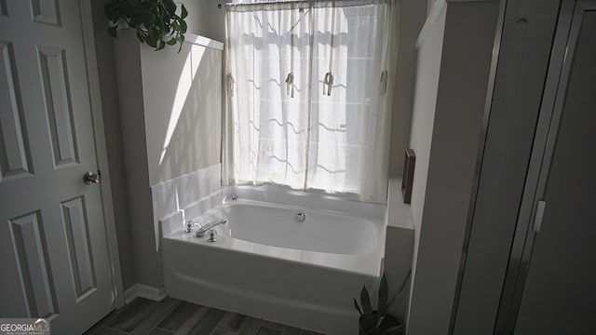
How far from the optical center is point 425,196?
4.18 feet

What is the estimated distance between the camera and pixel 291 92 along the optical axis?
8.23 feet

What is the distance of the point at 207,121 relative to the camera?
2.55 m

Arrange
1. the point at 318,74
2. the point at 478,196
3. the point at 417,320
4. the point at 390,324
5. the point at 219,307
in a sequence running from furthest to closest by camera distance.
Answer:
1. the point at 318,74
2. the point at 219,307
3. the point at 390,324
4. the point at 417,320
5. the point at 478,196

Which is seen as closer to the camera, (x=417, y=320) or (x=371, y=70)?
(x=417, y=320)

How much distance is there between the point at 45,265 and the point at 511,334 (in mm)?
2161

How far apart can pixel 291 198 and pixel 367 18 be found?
62.2 inches

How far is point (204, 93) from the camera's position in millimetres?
2477

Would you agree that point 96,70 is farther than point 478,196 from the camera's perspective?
Yes

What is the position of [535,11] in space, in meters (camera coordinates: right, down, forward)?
(0.73, -0.48, 0.93)

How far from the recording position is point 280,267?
1.86 m

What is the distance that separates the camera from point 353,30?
228 centimetres

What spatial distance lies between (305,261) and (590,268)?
4.12ft

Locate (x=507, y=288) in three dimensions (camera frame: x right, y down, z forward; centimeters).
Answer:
(78, 45, 113)

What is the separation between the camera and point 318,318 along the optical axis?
1832 millimetres

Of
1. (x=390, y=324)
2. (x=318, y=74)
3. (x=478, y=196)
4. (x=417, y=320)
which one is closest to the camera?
(x=478, y=196)

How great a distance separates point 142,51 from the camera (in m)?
1.85

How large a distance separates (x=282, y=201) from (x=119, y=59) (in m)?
1.65

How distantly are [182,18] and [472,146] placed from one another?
1820 millimetres

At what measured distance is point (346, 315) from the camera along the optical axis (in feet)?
5.83

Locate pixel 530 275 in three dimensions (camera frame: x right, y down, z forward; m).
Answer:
(0.82, 0.38, 1.08)

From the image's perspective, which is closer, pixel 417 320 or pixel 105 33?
pixel 417 320

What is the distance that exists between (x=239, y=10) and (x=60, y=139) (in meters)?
1.64
